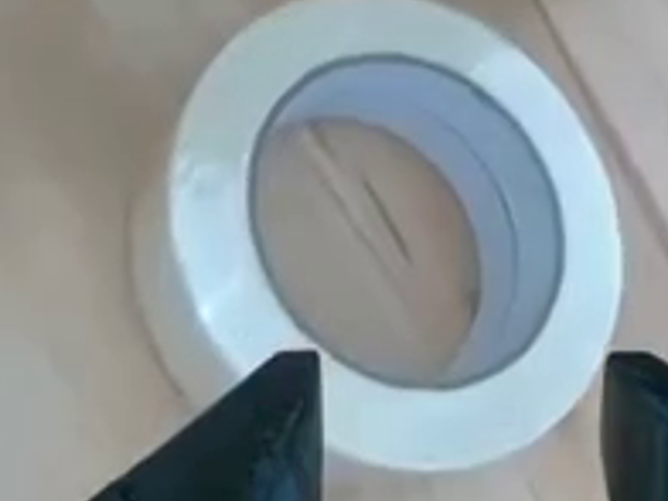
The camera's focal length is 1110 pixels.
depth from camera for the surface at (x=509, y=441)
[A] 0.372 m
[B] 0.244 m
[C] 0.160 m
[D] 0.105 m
[B]
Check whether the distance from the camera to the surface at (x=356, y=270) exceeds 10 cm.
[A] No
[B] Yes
[B]
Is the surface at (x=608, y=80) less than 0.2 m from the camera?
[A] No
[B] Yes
[A]
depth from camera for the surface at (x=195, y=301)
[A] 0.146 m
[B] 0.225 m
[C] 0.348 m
[B]
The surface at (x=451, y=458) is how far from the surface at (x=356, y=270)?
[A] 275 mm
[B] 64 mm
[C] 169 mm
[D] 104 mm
[B]
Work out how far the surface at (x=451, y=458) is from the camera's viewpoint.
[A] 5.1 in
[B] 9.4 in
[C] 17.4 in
[B]
